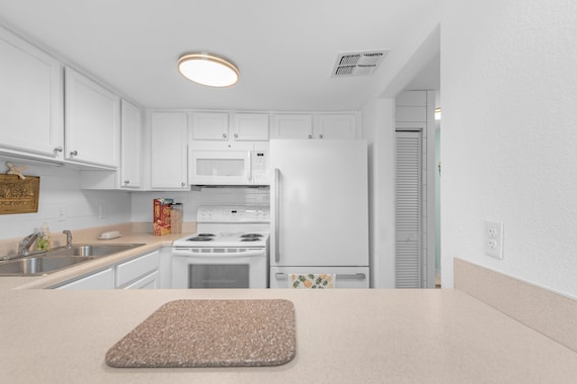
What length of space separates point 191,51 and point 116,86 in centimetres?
100

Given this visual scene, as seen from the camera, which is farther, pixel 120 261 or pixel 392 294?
pixel 120 261

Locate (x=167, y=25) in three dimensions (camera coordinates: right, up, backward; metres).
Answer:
(-0.65, 0.89, -1.40)

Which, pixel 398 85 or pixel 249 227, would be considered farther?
pixel 249 227

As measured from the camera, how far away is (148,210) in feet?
9.60

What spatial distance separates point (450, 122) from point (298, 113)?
182 cm

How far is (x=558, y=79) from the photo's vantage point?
613 millimetres

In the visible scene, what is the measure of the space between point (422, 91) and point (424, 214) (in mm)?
1154

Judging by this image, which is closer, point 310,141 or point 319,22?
point 319,22

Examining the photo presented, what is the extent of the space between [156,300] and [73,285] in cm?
94

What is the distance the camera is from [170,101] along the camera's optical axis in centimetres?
249

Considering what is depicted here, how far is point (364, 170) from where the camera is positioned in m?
2.16

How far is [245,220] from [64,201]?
1.55 m

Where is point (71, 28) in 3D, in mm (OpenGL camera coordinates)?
(-1191, 897, -1439)

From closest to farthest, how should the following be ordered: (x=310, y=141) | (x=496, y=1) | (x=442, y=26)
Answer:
(x=496, y=1), (x=442, y=26), (x=310, y=141)

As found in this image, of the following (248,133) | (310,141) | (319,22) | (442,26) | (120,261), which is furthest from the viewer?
(248,133)

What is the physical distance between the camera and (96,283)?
60.8 inches

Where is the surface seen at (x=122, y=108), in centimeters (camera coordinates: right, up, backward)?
(-151, 76, -237)

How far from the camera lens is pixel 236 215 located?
9.36 feet

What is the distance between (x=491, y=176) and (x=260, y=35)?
135 cm

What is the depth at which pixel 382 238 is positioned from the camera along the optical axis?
2.08 metres

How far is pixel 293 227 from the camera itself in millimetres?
2123

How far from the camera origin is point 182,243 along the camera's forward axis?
2.23 meters
